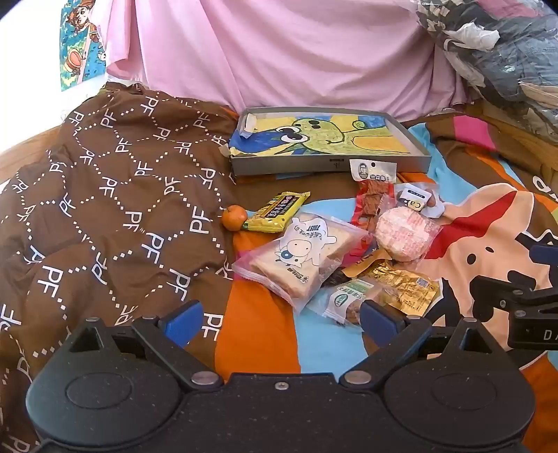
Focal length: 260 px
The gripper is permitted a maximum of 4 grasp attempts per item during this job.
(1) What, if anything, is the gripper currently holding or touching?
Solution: The gripper is not holding anything, as its jaws are open and empty.
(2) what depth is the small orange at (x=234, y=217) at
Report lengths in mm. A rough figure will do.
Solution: 328mm
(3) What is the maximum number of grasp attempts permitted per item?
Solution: A maximum of 4 grasp attempts is permitted per item.
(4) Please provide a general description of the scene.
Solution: The scene shows a bed-like surface covered with patterned fabric, including a brown section with white lettering and a colourful section beside it. Several packaged snacks and a small round orange fruit lie in the middle, with a shallow tray bearing a cartoon picture behind them. A pink cloth hangs in the background, and a black gripper is visible in the foreground.
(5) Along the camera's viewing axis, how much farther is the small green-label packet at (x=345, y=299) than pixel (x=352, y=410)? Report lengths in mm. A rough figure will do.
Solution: 182mm
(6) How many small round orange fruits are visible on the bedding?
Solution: There is one small round orange fruit on the bedding.
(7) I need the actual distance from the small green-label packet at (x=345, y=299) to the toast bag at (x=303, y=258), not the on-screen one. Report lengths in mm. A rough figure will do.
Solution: 70mm
